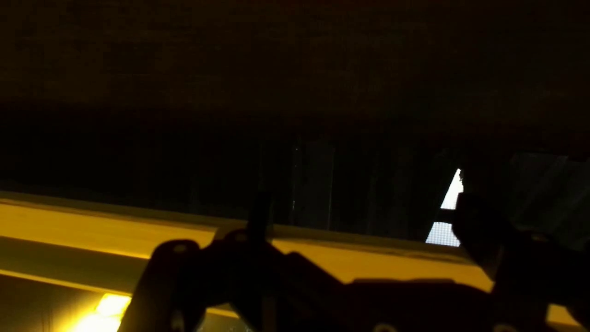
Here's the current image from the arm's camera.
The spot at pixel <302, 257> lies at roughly 3.8 in from the camera.
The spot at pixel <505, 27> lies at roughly 7.4 in from the camera.
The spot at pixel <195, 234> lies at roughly 6.5 in from the camera.
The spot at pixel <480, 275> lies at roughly 5.6 in from the camera.
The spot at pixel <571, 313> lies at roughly 4.6 in from the camera.
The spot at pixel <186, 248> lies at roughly 4.2 in from the camera.
